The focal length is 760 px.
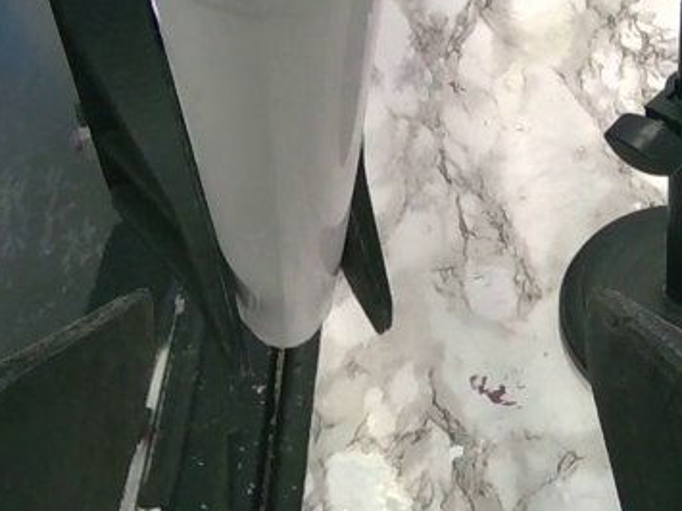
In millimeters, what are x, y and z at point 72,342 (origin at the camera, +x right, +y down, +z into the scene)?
(-42, 14, 122)

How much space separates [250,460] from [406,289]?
11.9cm

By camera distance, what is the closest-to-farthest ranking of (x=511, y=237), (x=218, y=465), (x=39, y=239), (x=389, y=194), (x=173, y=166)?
(x=173, y=166), (x=218, y=465), (x=511, y=237), (x=389, y=194), (x=39, y=239)

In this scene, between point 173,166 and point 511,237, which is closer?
point 173,166

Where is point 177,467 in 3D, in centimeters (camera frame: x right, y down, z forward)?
(-8.1, 10.6, 39.0)

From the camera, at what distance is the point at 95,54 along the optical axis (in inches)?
6.92

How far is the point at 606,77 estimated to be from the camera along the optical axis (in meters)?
0.458

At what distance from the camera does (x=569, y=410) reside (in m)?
0.345

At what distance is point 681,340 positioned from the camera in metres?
0.112

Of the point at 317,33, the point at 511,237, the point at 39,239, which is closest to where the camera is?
the point at 317,33

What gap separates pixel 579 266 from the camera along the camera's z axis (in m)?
0.375

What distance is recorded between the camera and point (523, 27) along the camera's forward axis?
50.7 centimetres

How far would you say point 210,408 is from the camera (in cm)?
40.5

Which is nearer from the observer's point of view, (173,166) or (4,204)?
(173,166)

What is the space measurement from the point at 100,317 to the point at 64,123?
19.73 inches

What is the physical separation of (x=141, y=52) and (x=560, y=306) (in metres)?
0.260

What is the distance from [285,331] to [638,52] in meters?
0.352

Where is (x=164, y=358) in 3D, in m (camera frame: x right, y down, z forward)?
(-0.098, 0.057, 0.432)

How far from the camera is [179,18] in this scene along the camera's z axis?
106mm

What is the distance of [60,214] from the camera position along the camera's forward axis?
1.740 feet

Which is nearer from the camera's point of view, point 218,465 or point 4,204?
point 218,465

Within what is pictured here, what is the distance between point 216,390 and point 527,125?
0.786 ft

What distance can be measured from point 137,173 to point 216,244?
0.125 feet
